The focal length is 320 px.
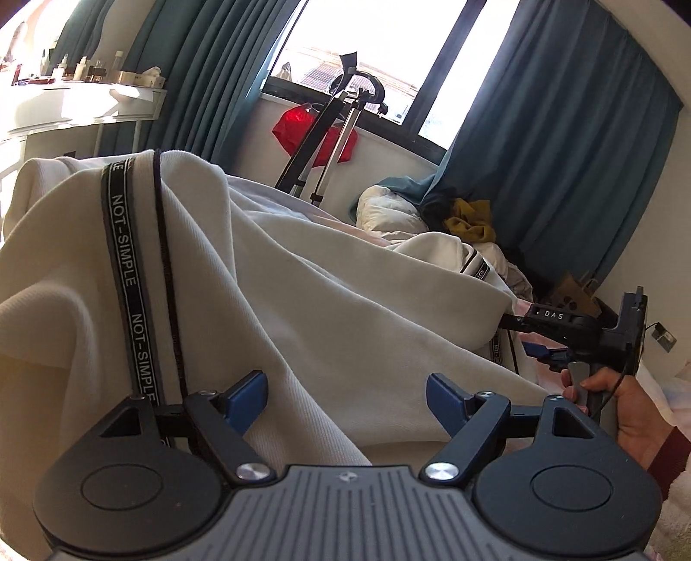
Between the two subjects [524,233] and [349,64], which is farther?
[524,233]

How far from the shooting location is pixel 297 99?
1.39m

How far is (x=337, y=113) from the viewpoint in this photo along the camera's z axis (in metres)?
0.76

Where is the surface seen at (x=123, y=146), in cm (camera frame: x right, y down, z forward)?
(-125.0, -84.3, 130.0)

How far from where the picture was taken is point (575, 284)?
145.2 centimetres

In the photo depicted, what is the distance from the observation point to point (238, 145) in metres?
1.44

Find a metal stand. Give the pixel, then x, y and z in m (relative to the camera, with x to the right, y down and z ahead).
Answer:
(337, 143), at (-0.049, -0.632, 1.193)

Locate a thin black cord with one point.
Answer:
(166,258)

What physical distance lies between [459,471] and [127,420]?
9.2 centimetres

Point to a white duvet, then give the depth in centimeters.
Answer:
(388, 212), 116.7 centimeters

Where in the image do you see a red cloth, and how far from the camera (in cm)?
[298, 125], 121.8 cm

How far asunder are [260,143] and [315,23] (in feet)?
2.51

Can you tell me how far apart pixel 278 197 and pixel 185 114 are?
50.50 inches

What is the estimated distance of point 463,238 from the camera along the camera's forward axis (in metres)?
1.19

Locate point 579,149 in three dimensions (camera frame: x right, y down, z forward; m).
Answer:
(1.285, -0.839, 1.310)

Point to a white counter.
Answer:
(87, 103)

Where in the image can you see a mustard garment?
[470,222]

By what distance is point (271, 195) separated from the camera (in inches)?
21.70

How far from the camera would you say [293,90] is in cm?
137.0

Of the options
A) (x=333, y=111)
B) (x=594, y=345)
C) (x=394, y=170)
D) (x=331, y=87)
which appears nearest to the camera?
(x=594, y=345)

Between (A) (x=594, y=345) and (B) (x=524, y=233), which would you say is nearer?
(A) (x=594, y=345)

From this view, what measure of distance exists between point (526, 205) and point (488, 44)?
96.6cm

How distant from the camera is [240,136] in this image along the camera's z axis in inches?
55.60
